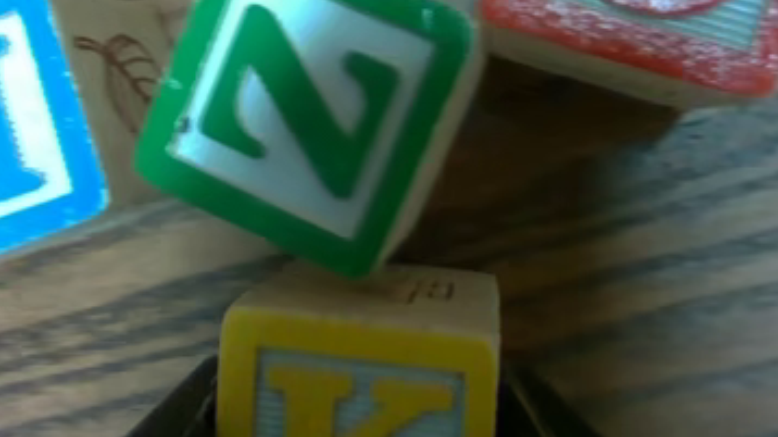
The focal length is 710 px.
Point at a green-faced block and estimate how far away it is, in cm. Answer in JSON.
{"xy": [314, 96], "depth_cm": 7.4}
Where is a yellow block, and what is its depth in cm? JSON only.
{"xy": [357, 359], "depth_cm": 7.4}
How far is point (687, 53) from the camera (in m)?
0.067
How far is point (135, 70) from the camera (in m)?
0.095
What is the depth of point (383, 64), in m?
0.073
